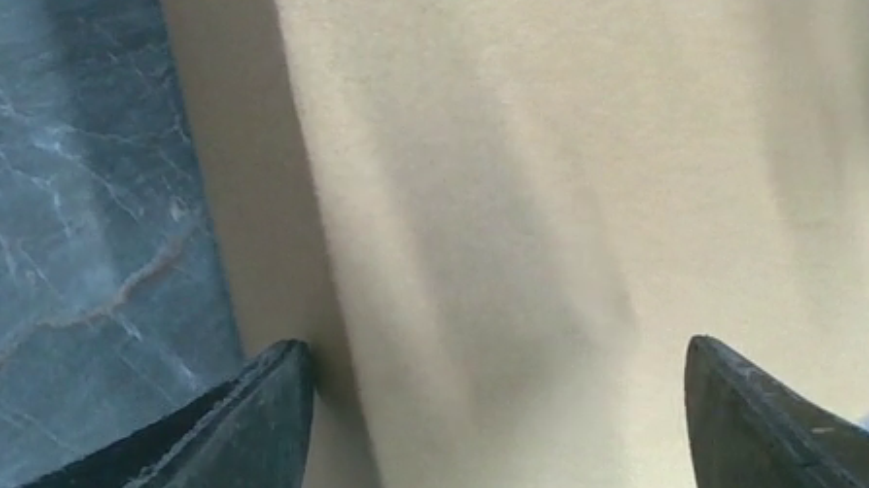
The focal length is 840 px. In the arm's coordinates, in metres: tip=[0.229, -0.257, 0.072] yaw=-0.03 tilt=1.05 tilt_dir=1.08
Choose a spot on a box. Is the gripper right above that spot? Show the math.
Box: pixel (547, 6)
Where the gripper would land: (488, 357)
Offset right in the picture ≈ 0.012 m
Offset up in the picture ≈ 0.064 m
Picture right, in the arm's axes = (cos(yaw), sin(yaw)) = (cos(-0.03), sin(-0.03)) = (1.000, -0.030)
Picture up, in the arm's axes = (-sin(yaw), cos(yaw)) = (0.030, 1.000)
Move = offset right * picture right + offset up * picture up = 0.012 * (1.000, -0.030) + 0.064 * (0.030, 1.000) = (0.014, 0.064) m
Goal = tip + move = (0.229, -0.257) + (0.014, 0.064) = (0.243, -0.193) m
Distance to move = sqrt(0.014^2 + 0.064^2) = 0.066 m
Lined up (within 0.02 m)? 0.066 >= 0.02, so no
